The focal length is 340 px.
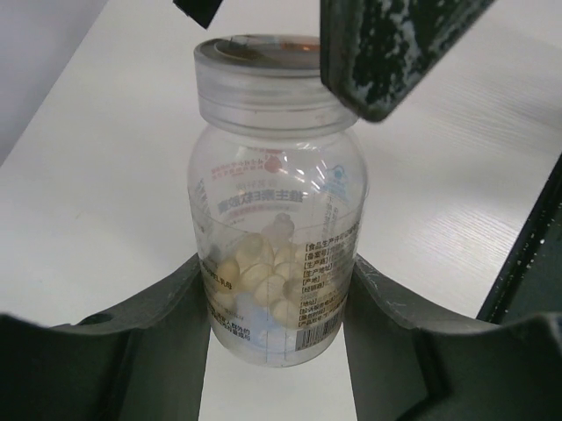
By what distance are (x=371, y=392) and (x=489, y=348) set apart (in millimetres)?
58

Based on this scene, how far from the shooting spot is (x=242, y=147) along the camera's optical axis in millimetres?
74

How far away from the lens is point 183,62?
51.9 centimetres

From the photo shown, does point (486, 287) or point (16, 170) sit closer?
point (486, 287)

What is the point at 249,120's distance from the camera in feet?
0.227

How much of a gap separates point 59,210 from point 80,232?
2.14 inches

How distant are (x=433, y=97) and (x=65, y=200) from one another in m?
0.543

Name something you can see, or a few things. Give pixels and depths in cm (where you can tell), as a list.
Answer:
- clear bottle (277,202)
- pills (259,267): 8.9 cm

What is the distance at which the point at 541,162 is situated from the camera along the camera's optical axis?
39.9cm

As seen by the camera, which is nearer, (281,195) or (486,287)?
(281,195)

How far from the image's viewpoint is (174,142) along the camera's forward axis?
49.6 centimetres

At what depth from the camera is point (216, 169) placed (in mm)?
79

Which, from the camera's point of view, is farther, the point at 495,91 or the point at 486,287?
the point at 495,91

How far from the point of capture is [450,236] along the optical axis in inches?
15.80

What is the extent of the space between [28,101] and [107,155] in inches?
6.89

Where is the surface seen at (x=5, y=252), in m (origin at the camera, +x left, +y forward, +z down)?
(0.423, 0.516, 0.066)

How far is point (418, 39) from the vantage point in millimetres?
50

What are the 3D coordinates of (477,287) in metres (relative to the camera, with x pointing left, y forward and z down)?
(-0.221, 0.386, 0.089)
